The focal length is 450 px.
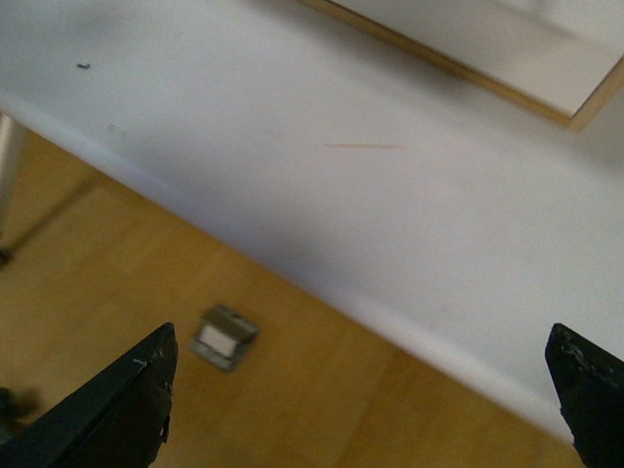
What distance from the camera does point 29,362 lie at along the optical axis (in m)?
1.046

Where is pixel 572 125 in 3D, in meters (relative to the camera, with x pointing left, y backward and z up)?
(-0.206, -0.350, 0.086)

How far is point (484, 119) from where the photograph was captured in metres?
0.354

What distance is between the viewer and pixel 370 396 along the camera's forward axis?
1039mm

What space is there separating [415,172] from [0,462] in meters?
0.292

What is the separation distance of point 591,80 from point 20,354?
4.002ft

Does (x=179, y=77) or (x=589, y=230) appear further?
(x=179, y=77)

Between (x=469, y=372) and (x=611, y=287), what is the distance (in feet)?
0.390

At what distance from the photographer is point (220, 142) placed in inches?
12.44

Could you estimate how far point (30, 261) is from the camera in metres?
1.185

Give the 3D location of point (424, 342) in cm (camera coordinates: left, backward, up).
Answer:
(-6.3, -25.3, -6.1)

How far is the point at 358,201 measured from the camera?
0.300 meters

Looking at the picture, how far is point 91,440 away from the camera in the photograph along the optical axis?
0.067 meters

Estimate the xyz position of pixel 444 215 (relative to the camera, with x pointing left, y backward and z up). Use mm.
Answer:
(-89, -301, 13)

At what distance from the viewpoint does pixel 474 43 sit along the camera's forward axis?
1.134ft

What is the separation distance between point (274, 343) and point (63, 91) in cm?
86.7

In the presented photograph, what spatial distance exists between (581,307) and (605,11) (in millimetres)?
167

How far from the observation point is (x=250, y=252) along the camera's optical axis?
0.894 feet

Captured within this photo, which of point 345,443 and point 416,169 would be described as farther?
point 345,443

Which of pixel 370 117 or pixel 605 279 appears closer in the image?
pixel 605 279

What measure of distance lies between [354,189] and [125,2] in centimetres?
27.2

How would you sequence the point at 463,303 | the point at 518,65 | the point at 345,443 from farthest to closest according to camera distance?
1. the point at 345,443
2. the point at 518,65
3. the point at 463,303

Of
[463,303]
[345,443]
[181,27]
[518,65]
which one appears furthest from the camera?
[345,443]
